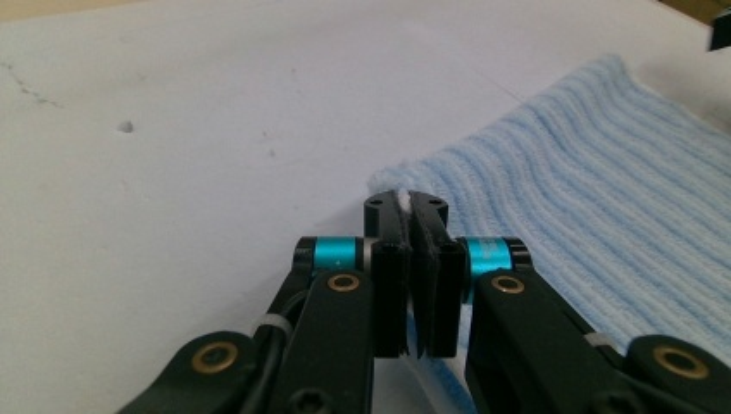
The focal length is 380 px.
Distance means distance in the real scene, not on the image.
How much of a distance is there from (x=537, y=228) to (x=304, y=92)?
0.421 ft

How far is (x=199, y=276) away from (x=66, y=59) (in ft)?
0.432

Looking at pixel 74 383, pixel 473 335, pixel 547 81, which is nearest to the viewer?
pixel 473 335

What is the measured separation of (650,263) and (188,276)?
0.189 meters

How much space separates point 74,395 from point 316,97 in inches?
5.85

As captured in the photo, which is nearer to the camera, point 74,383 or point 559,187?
point 74,383

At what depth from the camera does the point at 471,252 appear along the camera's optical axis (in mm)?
82

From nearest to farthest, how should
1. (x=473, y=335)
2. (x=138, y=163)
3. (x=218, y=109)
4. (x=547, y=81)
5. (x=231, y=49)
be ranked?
(x=473, y=335) → (x=138, y=163) → (x=218, y=109) → (x=231, y=49) → (x=547, y=81)

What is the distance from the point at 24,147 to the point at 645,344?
0.191 metres

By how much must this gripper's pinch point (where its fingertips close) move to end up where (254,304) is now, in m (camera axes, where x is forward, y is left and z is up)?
(0.006, 0.045, -0.024)

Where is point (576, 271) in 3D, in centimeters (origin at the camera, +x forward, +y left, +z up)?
(15.2, -8.6, -2.6)

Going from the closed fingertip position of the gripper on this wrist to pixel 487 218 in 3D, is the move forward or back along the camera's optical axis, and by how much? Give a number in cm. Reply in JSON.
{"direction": "forward", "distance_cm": 4.4}

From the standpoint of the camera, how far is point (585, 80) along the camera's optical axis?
0.225 meters

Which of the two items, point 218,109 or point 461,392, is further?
point 218,109

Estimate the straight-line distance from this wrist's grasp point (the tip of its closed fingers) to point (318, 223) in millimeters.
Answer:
41

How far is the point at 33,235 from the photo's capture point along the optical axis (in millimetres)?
118

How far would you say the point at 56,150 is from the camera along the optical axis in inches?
5.47

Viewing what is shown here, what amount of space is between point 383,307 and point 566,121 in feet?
0.581

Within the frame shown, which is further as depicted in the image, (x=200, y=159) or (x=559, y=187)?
(x=559, y=187)

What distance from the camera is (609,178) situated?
193mm

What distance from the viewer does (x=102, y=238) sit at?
122 mm

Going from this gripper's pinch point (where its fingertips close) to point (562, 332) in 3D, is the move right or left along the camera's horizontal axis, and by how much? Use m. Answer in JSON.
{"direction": "right", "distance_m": 0.021}

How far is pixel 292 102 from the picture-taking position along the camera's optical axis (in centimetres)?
18.3

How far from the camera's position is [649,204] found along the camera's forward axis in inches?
7.37

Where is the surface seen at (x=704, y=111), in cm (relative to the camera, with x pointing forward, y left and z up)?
(27.1, -24.7, 7.0)

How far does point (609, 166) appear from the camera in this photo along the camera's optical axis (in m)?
0.199

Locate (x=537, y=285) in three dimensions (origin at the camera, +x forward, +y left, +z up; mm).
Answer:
(71, -32, -15)
